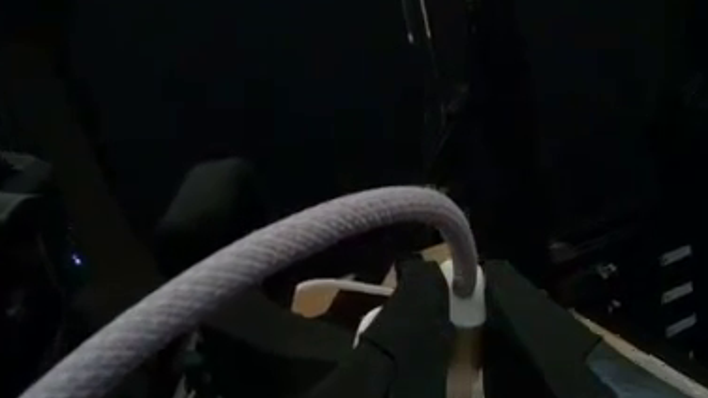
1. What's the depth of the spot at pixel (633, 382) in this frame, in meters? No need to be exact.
0.06 meters
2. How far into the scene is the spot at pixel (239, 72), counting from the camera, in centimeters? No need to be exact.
87 centimeters
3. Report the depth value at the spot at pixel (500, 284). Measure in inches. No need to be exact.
4 inches
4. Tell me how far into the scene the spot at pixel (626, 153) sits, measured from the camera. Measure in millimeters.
766 millimeters
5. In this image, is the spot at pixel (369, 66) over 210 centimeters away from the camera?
no
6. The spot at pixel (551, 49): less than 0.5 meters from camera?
no
